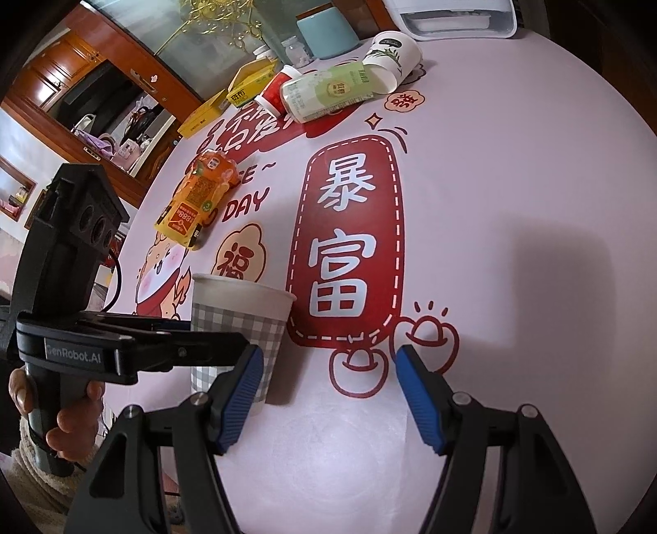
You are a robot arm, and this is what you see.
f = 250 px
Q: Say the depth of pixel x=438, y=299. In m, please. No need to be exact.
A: Around 0.14 metres.
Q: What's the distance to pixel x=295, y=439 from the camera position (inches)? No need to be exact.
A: Around 6 inches.
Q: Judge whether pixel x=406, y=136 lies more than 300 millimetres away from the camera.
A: No.
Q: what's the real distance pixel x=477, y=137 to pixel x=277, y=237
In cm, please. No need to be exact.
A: Around 21 centimetres.
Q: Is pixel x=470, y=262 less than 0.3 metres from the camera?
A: Yes.
